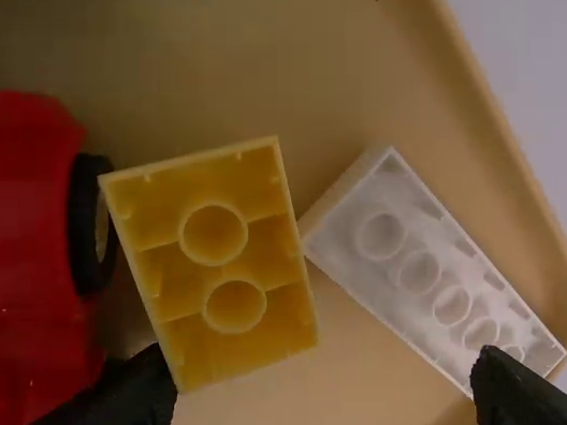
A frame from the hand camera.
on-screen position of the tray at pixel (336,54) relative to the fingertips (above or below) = above
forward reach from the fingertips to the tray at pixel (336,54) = 3.5 cm
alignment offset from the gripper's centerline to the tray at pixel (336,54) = 0.3 cm right, then 6.4 cm up
